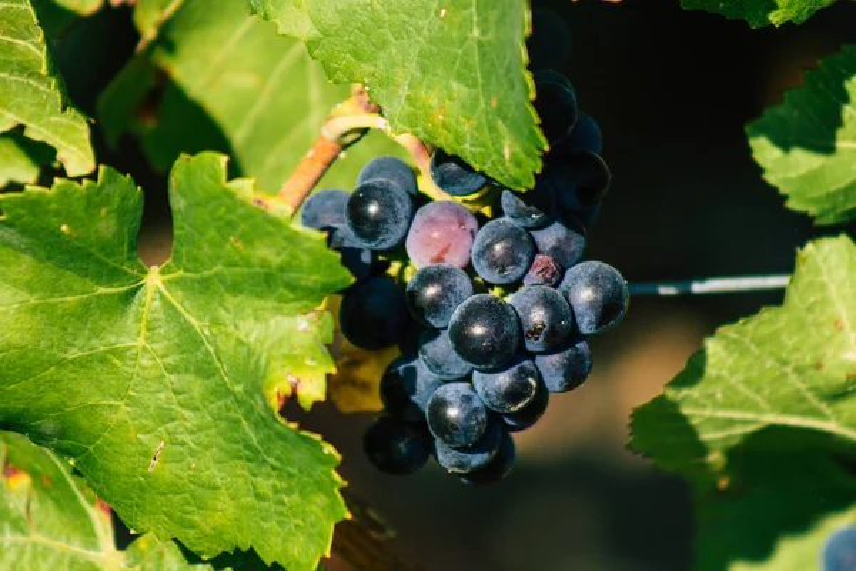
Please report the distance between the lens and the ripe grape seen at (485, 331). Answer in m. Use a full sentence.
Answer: The distance between the lens and the ripe grape seen at (485, 331) is 0.29 m.
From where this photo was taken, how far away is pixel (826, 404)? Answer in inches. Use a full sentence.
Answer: Pixel (826, 404) is at a depth of 14 in.
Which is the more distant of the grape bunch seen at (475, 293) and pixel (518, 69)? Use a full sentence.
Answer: Comparing pixel (518, 69) and the grape bunch seen at (475, 293), the more distant object is the grape bunch seen at (475, 293).
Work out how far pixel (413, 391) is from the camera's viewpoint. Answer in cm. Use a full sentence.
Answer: From the viewpoint of this photo, pixel (413, 391) is 31 cm away.
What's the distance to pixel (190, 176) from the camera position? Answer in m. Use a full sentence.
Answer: Along the camera's viewing axis, pixel (190, 176) is 0.29 m out.
